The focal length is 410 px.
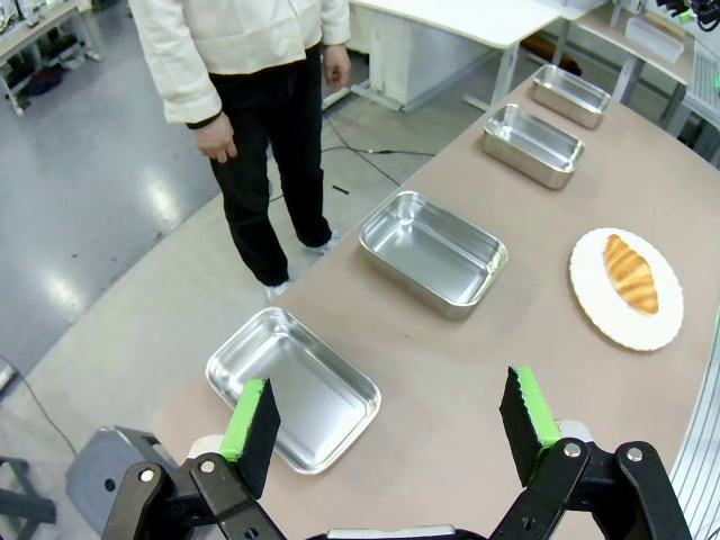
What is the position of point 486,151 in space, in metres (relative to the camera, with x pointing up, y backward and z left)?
(0.230, -0.704, -0.233)

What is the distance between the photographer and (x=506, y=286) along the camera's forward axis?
0.559m

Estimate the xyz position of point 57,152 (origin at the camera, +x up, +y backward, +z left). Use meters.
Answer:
(0.867, -2.213, 2.118)

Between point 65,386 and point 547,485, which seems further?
point 65,386

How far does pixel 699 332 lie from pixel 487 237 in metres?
0.417

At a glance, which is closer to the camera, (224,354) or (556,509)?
(556,509)

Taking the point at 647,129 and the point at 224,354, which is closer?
the point at 224,354

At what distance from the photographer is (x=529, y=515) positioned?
70 millimetres

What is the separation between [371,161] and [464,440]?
172.2 cm

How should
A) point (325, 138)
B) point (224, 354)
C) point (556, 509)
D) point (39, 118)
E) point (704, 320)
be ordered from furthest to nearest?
point (39, 118)
point (325, 138)
point (704, 320)
point (224, 354)
point (556, 509)

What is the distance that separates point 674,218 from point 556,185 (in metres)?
0.285

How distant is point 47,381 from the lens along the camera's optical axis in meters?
1.385

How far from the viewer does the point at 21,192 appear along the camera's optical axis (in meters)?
2.013

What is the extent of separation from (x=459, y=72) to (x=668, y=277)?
7.434 feet

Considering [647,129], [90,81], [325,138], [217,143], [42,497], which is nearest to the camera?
[217,143]

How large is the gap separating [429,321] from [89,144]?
271.8 cm

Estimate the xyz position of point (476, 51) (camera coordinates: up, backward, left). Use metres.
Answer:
(1.495, -2.355, -0.775)

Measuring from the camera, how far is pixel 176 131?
221.1 cm

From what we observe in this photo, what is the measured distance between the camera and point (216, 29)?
0.626 meters

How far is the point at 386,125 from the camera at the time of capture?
7.013 ft

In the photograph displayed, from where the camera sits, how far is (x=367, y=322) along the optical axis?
0.533 metres

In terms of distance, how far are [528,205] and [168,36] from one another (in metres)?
0.679

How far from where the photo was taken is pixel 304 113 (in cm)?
101.5
